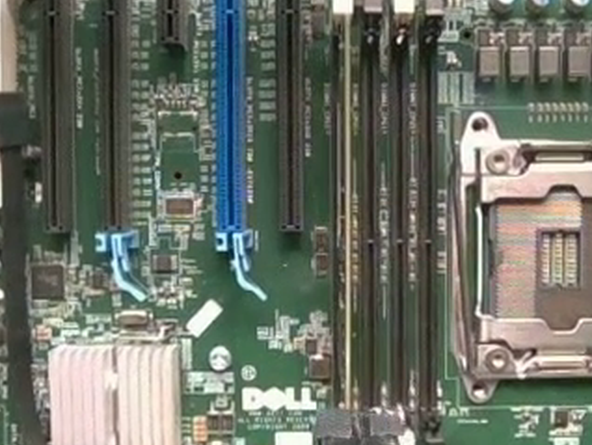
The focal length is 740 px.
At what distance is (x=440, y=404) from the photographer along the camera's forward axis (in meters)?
0.263

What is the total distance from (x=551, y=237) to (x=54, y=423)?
7.30 inches

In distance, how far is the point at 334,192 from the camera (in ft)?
0.851

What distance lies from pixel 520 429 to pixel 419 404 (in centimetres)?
3.8

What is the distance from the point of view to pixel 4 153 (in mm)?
243

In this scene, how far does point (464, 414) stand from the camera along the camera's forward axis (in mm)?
263

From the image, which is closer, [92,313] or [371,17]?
[371,17]

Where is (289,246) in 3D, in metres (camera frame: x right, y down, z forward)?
(-0.002, 0.008, 0.262)

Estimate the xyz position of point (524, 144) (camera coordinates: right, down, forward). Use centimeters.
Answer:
(8.0, -2.7, 25.4)

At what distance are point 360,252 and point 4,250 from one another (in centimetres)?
12.2

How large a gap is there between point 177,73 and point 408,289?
112 millimetres

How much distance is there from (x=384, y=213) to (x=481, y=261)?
0.125 feet

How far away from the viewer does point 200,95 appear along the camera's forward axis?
0.261 m

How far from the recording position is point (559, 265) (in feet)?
0.849

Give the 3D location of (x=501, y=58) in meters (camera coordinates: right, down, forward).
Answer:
(0.073, -0.058, 0.255)

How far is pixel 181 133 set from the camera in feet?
0.859

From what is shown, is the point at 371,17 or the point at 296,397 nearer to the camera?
the point at 371,17

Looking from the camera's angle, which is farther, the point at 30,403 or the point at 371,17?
the point at 30,403

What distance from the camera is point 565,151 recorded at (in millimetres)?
256

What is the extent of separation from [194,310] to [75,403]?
5.1 cm

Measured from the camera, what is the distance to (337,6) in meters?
0.239
